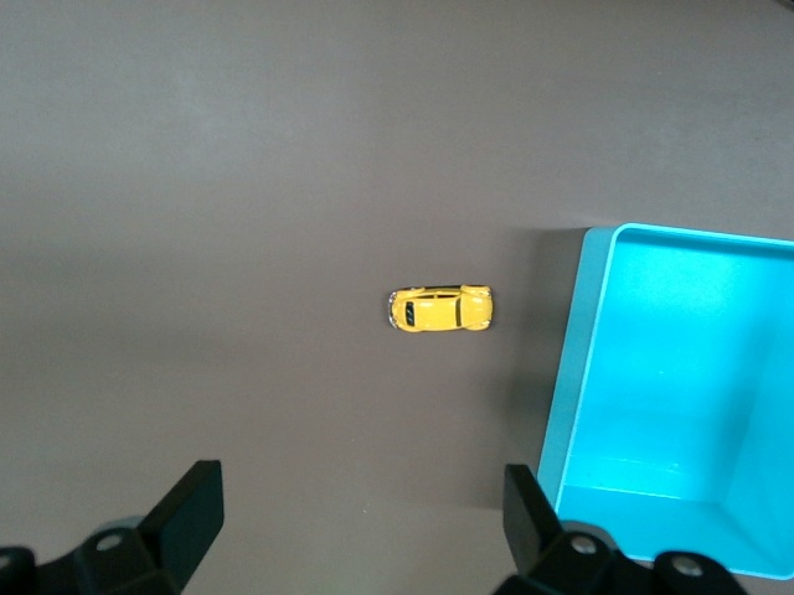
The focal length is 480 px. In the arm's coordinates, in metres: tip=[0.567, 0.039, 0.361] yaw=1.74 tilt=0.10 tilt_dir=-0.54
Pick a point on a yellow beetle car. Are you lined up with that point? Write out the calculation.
Yellow beetle car: pixel (444, 306)
Going straight down, the gripper lands at: (407, 292)
Gap right in the picture ≈ 0.039 m
Gap up in the picture ≈ -0.012 m
Picture right, in the arm's axes = (cos(yaw), sin(yaw)) = (cos(1.74), sin(1.74)) = (-0.168, 0.986)
Picture up, in the arm's axes = (-sin(yaw), cos(yaw)) = (-0.986, -0.168)
Move = gap right × picture right + gap up × picture up = 0.039 × (-0.168, 0.986) + (-0.012) × (-0.986, -0.168) = (0.005, 0.040) m
Target = tip + move = (0.567, 0.039) + (0.005, 0.040) = (0.572, 0.079) m
Length of the move = √(0.005² + 0.040²) = 0.040 m
Lined up (within 0.02 m)? 0.040 ≥ 0.02, so no
